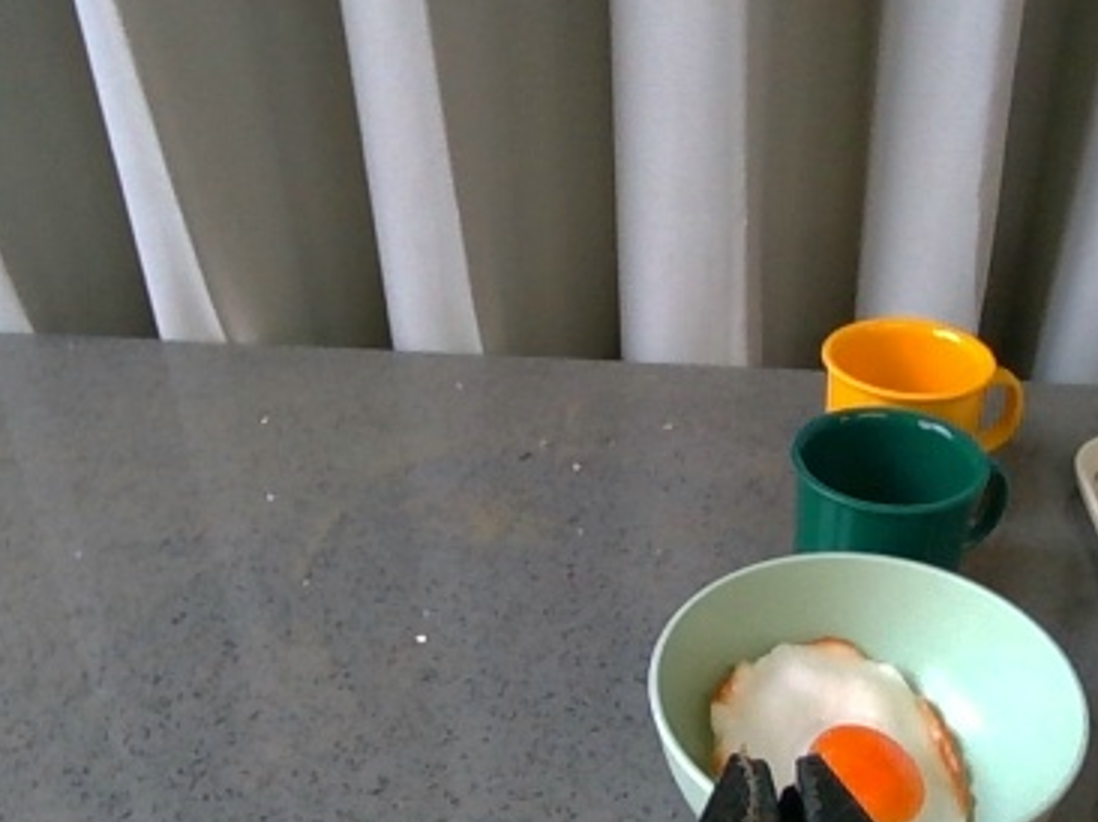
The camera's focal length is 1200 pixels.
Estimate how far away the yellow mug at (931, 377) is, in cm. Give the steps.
Actual size ≈ 9.6 cm
Opposite edges: (822, 350), (1020, 399)
Apparent size = √((1020 − 822)² + (399 − 350)²) = 204 px
Distance from the camera = focal length × actual size / apparent size = 1200 × 9.6 / 204 = 56.5 cm
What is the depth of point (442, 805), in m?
0.396
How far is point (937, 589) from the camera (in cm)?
41.1
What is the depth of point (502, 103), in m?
0.598
